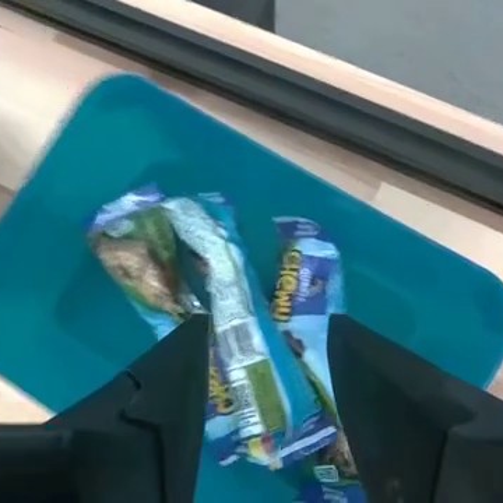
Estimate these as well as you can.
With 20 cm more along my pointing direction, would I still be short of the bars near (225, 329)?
no
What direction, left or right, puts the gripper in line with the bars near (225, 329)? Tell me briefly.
The bars near (225, 329) lies to the gripper's left.
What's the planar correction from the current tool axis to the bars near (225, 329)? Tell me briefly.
Move 1.1 cm left and 4.0 cm down.
